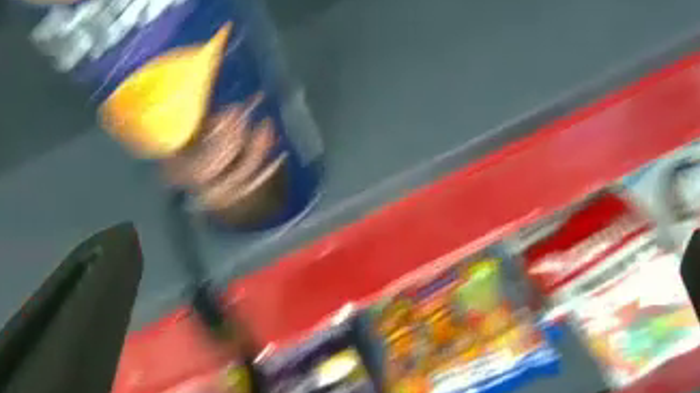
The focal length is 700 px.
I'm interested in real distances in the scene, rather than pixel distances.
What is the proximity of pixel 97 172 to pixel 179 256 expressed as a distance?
8.6 centimetres

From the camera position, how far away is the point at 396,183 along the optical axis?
0.319 metres

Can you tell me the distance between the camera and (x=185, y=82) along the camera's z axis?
25.6cm

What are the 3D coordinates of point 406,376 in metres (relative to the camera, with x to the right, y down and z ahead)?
(0.055, 0.175, 0.665)

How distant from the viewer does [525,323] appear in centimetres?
66.8

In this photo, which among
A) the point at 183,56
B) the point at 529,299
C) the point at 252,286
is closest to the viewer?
the point at 183,56

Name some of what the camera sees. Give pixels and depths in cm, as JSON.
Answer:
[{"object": "blue can", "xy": [162, 44], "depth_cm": 24.5}]

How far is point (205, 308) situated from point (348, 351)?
0.410m

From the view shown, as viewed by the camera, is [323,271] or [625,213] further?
[625,213]

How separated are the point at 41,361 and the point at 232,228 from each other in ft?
0.734

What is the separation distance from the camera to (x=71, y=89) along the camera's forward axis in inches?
17.06

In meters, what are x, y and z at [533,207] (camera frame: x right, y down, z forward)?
(0.085, 0.006, 0.325)

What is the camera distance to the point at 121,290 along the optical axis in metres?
0.116

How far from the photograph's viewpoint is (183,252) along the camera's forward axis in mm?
334

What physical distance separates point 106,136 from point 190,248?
0.106 meters

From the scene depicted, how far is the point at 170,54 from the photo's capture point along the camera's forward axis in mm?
248

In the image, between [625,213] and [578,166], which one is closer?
[578,166]

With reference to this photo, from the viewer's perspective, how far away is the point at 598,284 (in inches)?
26.41
